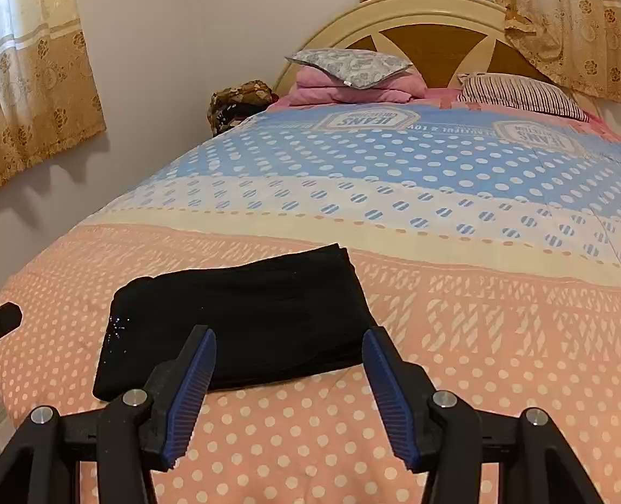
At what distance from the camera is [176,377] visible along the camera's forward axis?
0.085 metres

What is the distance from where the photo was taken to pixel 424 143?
796 millimetres

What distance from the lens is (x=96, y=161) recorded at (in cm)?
135.2

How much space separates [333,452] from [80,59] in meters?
1.710

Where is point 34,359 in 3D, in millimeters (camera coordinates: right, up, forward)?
(-365, -148, 313)

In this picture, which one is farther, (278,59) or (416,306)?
(278,59)

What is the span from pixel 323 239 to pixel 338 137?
1.733 ft

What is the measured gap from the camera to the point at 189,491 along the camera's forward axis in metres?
0.209

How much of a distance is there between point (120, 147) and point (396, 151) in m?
1.424

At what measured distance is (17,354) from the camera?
318 millimetres

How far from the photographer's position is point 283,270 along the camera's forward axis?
36.8cm

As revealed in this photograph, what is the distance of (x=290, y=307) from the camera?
13.12 inches

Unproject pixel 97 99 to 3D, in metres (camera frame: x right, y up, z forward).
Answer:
(-1.004, 0.731, 1.223)

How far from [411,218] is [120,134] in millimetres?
1585

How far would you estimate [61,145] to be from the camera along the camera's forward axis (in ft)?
3.626

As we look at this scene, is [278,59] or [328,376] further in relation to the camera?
[278,59]

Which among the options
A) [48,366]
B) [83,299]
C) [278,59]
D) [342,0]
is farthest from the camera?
[278,59]

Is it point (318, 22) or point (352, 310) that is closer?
point (352, 310)

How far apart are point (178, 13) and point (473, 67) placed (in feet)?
5.752

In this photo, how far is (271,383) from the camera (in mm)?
287

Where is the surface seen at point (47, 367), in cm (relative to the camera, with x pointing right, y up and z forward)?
(-32.8, -15.0, 30.3)

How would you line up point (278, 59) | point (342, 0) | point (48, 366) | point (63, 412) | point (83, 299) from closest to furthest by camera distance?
point (63, 412)
point (48, 366)
point (83, 299)
point (342, 0)
point (278, 59)

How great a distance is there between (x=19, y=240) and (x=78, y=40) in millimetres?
958
